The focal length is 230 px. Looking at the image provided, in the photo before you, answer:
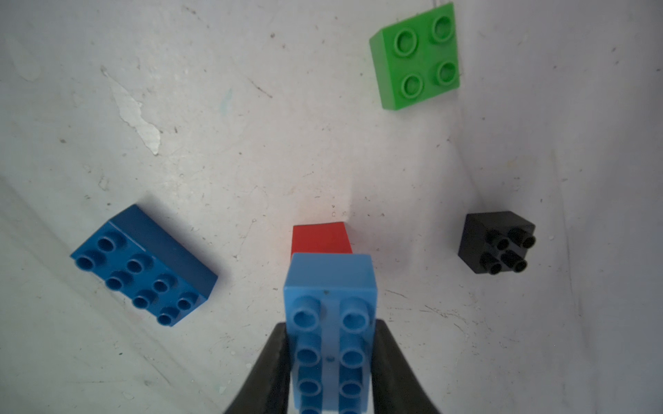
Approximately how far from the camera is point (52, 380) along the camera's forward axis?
0.175 metres

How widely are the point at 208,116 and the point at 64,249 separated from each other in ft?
0.391

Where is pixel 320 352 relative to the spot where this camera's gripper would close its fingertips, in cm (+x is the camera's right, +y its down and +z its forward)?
(-0.3, -0.6, -2.0)

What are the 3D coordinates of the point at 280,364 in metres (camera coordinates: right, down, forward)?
(-0.013, 0.042, 0.065)

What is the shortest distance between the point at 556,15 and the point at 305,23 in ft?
0.414

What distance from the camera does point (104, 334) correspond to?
16.4 centimetres

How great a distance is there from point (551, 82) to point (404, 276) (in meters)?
0.137

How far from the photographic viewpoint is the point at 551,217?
162mm

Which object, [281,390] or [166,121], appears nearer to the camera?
[281,390]

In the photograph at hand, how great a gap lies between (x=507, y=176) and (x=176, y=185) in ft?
0.655

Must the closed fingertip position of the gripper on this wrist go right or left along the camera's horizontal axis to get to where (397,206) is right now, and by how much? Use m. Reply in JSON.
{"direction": "right", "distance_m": 0.044}

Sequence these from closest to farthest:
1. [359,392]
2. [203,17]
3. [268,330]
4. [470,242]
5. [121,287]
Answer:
[359,392], [203,17], [121,287], [470,242], [268,330]

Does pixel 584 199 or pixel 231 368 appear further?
pixel 231 368

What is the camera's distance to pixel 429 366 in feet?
0.690

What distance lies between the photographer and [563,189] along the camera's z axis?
0.508 feet

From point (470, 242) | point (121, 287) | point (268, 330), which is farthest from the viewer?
point (268, 330)

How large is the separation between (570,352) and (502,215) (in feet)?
0.609

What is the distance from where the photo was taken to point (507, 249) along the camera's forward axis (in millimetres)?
140

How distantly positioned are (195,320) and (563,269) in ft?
0.920

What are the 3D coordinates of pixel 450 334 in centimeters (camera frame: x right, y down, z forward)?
(10.4, 10.4, 19.7)

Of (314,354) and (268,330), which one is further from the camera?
(268,330)

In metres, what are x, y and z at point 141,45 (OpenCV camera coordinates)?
(-0.085, -0.067, 0.106)

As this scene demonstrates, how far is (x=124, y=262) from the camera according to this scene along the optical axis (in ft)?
0.410

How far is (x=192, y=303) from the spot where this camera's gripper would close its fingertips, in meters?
0.087

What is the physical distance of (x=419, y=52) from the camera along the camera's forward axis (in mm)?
101

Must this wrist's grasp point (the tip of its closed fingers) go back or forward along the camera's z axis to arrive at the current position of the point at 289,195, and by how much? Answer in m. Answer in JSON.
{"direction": "forward", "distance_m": 0.043}

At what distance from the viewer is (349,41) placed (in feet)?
0.371
